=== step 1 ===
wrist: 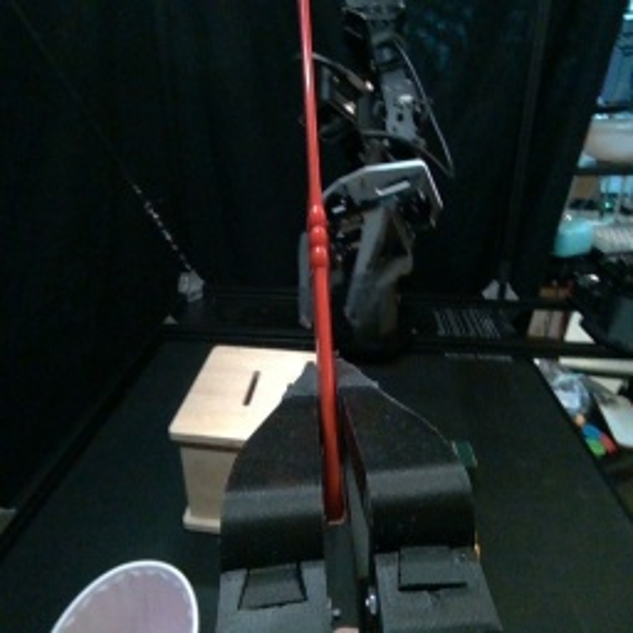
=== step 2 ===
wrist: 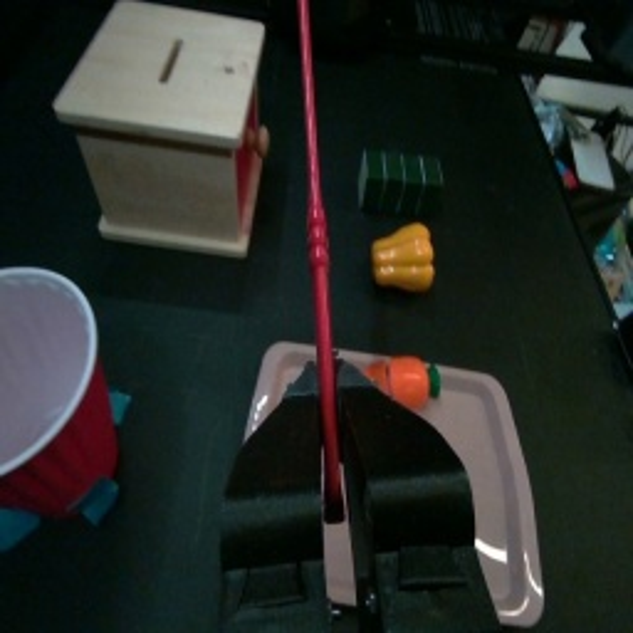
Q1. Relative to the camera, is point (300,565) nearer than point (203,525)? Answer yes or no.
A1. Yes.

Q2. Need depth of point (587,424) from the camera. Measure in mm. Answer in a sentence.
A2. Point (587,424) has a depth from the camera of 347 millimeters.

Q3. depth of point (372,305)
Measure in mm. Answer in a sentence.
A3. The estimated depth of point (372,305) from the camera is 381 millimeters.

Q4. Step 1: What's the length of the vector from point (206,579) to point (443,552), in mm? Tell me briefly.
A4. Straight-line distance, point (206,579) to point (443,552): 395 millimeters.

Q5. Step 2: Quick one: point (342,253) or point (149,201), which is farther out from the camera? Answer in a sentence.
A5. Measured from the camera, the farther of point (149,201) and point (342,253) is point (342,253).

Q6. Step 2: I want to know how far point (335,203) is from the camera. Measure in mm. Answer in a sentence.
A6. The camera's distance to point (335,203) comes out to 441 millimeters.

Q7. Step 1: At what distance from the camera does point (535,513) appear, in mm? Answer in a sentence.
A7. The distance between the lens and point (535,513) is 468 millimeters.

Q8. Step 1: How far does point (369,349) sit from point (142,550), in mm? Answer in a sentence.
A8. The 3D distance between point (142,550) and point (369,349) comes to 433 millimeters.

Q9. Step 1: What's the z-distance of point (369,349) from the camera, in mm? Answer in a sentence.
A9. Seen from the camera, point (369,349) lies at a depth of 712 millimeters.

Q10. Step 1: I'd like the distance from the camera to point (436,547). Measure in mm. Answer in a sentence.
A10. In camera coordinates, point (436,547) has a depth of 73 millimeters.

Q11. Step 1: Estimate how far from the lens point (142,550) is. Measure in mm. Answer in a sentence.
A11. The photo places point (142,550) at a depth of 428 millimeters.

